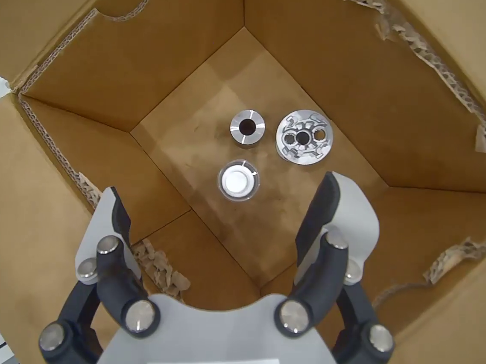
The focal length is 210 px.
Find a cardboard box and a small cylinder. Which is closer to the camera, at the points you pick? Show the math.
Cardboard box: at (129, 51), depth ≈ 18.6 cm
Small cylinder: at (247, 126), depth ≈ 22.7 cm
Compare the depths: 18.6 < 22.7
Closer: cardboard box
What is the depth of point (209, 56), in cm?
27.4
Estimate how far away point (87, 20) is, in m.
0.142
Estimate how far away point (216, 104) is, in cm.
27.5
